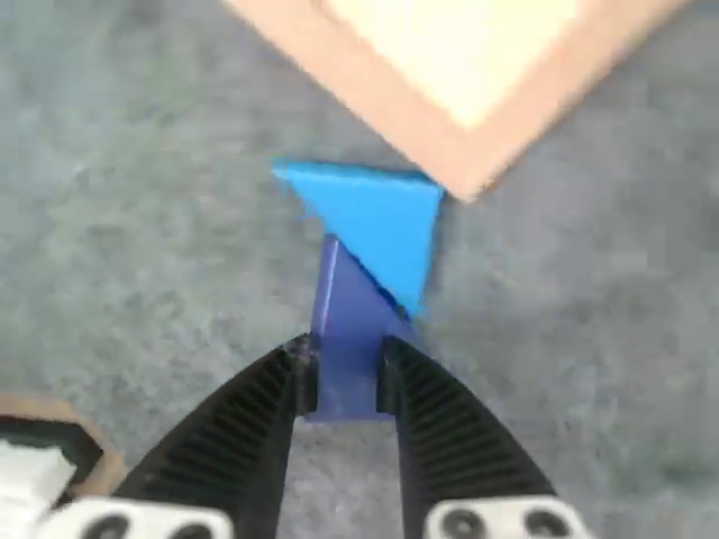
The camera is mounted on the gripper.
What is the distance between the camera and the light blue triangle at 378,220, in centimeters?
11.1 centimeters
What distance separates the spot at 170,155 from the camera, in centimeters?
11.2 centimeters
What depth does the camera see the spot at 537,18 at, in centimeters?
9.3 centimeters
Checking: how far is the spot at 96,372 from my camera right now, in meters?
0.140 meters
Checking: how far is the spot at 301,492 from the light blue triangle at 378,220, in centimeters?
9.7 centimeters
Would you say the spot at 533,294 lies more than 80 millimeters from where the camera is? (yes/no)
yes
